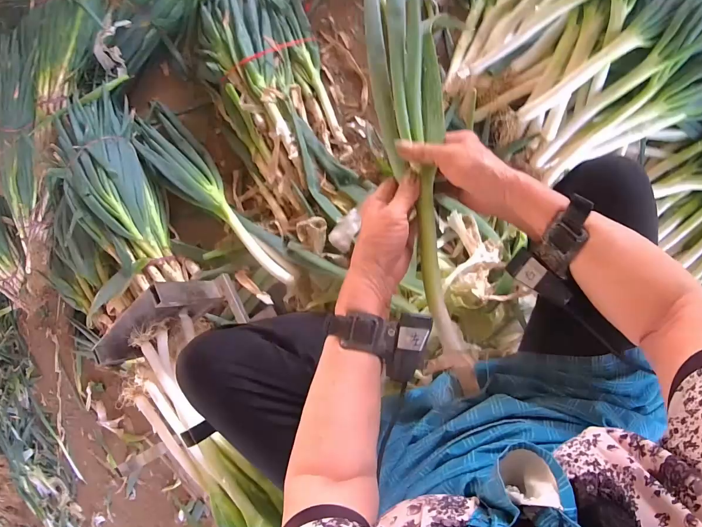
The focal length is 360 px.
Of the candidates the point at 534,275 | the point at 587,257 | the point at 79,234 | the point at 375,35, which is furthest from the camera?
the point at 79,234

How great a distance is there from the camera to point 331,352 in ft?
1.099

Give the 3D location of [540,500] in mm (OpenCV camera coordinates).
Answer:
(119, 150, 170)

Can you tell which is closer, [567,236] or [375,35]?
[567,236]

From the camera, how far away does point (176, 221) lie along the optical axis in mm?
972

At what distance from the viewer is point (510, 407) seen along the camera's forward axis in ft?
1.017

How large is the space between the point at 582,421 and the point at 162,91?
137.3cm

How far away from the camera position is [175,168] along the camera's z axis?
0.935m

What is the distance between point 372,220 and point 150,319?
0.595 meters

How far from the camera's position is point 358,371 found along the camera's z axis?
322 millimetres

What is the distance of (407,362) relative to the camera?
1.115ft

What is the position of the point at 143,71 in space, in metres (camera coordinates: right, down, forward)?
(-0.761, -0.701, 1.020)

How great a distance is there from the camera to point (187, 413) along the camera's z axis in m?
0.620

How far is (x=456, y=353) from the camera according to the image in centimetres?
37.0

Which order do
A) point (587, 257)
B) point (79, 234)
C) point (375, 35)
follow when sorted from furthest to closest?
1. point (79, 234)
2. point (375, 35)
3. point (587, 257)

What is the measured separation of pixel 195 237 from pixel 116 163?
0.342m

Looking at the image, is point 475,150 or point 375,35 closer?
point 475,150

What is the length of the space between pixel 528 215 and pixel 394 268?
0.468 feet

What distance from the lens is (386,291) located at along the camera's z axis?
35.8cm

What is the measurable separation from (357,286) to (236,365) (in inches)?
7.26

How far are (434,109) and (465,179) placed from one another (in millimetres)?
98

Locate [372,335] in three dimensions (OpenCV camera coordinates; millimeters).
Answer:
(20, 67, 333)

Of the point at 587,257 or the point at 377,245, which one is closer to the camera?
the point at 587,257
